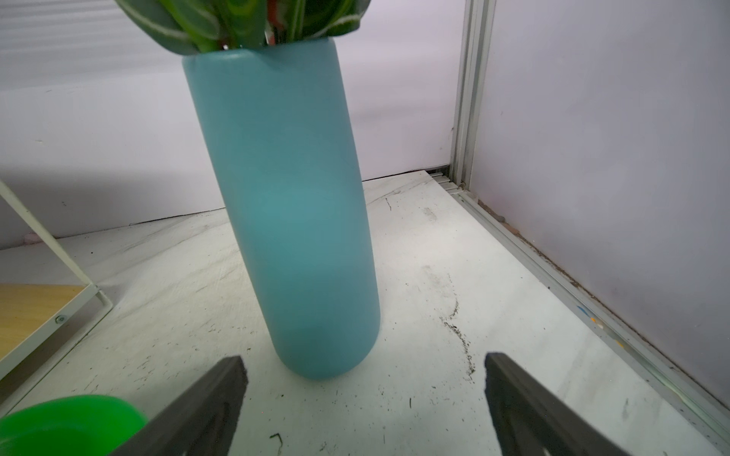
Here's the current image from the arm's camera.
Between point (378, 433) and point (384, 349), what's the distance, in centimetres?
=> Looks like 5.9 cm.
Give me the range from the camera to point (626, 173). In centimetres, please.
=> Maybe 25.0 cm.
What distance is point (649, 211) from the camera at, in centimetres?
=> That's 23.8 cm.
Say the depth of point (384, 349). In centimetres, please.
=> Around 22.7 cm.
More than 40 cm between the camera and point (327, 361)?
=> no
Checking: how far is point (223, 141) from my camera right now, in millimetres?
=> It's about 115 mm away.
